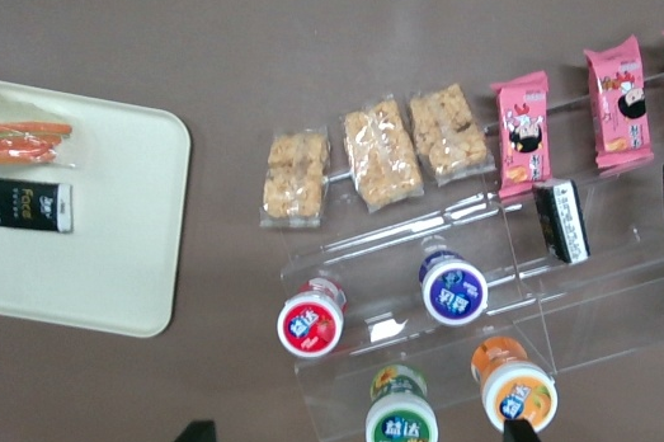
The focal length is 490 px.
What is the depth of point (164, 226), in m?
0.57
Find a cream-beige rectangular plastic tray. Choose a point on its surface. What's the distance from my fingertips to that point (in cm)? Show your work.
Where the fingertips would meet: pixel (364, 424), depth ~ 15.5 cm
Cream-beige rectangular plastic tray: pixel (103, 277), depth ~ 57.8 cm
Forward = object depth - fingertip depth = 57.8 - 15.5 = 42.3 cm
Right of the fingertips ~ -33.8 cm
Down from the fingertips ~ -2.8 cm
Straight-line distance = sqrt(forward**2 + right**2 + down**2) = sqrt(42.3**2 + (-33.8)**2 + (-2.8)**2) = 54.2 cm
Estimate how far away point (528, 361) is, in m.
0.38
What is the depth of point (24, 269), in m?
0.57
